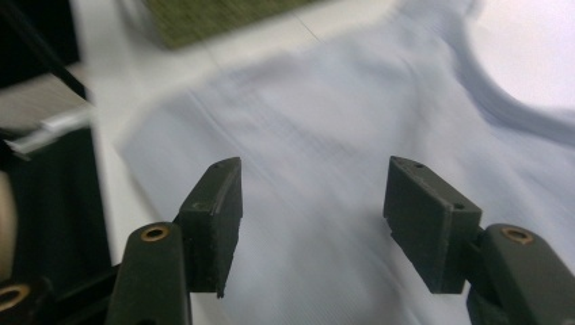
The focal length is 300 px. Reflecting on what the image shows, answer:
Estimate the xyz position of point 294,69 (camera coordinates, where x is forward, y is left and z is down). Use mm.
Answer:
(239, -7, -75)

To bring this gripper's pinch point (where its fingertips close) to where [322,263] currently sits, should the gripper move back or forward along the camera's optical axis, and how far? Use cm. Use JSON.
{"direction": "forward", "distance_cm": 5.0}

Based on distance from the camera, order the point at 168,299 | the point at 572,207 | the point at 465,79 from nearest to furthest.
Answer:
1. the point at 168,299
2. the point at 572,207
3. the point at 465,79

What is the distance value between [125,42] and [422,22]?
0.278 metres

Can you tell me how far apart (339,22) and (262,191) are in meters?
0.185

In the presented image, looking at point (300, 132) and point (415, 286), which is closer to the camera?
point (415, 286)

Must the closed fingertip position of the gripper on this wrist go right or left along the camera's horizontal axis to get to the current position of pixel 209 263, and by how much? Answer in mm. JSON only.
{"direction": "left", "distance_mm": 28}

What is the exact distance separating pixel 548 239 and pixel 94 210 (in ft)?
1.122

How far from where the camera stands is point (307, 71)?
0.239 m

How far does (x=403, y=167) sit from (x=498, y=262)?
1.77 inches

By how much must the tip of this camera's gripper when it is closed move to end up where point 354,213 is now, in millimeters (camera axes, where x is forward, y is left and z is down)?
(64, -32, 24)

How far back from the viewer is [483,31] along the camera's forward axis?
254 millimetres

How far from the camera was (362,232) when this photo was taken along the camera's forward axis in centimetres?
16.9

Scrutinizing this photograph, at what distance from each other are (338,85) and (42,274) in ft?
0.917

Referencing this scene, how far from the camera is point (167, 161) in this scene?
20.6 centimetres

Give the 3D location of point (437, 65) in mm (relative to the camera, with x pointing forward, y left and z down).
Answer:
(229, -118, -75)

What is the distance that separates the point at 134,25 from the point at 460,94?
306mm

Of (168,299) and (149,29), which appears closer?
(168,299)

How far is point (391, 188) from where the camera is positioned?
11.6cm

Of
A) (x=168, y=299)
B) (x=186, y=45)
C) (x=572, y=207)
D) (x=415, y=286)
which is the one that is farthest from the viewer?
(x=186, y=45)

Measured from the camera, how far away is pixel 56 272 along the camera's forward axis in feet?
0.785

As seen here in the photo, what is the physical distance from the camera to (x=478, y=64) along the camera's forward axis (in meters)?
0.230

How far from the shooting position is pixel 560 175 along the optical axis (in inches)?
7.05

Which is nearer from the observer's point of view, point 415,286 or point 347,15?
point 415,286

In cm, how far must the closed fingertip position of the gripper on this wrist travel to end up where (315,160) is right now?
8.5

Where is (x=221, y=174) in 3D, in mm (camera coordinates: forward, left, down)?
(95, 21, 4)

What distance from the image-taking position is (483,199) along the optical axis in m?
0.172
